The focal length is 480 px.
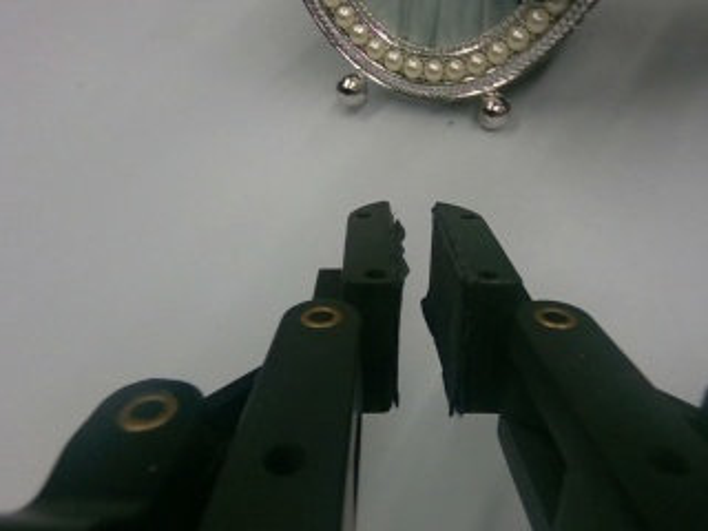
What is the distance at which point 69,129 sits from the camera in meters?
0.215

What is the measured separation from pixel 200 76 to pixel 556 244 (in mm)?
175

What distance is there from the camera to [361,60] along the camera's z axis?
0.186m

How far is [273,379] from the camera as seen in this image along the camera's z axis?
0.212ft

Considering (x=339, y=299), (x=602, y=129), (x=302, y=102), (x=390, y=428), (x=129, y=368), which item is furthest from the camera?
(x=302, y=102)

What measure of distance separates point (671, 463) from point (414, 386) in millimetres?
83

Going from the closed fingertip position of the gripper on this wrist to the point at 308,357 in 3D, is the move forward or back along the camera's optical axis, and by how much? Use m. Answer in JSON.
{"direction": "back", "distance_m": 0.039}

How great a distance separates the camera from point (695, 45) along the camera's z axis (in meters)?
0.197

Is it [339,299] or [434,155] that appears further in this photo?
[434,155]

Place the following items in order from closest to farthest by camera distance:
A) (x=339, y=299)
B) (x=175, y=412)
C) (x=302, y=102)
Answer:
1. (x=175, y=412)
2. (x=339, y=299)
3. (x=302, y=102)

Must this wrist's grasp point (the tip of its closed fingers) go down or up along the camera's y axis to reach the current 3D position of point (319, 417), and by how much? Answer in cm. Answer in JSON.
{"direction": "down", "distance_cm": 2.3}

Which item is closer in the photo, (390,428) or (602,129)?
(390,428)

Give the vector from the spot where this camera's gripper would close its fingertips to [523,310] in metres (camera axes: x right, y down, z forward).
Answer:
(0.017, 0.012, -0.030)

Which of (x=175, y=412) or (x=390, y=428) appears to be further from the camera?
(x=390, y=428)

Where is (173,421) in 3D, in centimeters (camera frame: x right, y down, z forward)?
(-2.2, 1.9, 6.0)

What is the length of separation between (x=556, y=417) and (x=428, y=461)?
0.066 meters

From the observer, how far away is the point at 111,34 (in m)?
0.256

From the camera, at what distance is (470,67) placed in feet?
0.579

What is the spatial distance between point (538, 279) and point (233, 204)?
0.109m

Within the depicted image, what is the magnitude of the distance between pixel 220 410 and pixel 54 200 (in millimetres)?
162

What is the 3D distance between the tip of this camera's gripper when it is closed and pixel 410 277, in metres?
0.042

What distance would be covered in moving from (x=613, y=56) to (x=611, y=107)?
0.034 m

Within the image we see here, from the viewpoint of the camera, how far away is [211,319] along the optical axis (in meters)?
0.152

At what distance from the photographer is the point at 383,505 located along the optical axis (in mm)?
116

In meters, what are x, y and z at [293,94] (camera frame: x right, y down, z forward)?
(-0.026, -0.075, 0.210)

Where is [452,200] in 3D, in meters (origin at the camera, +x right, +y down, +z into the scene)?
(0.035, -0.023, 0.166)

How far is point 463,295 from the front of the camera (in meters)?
0.081
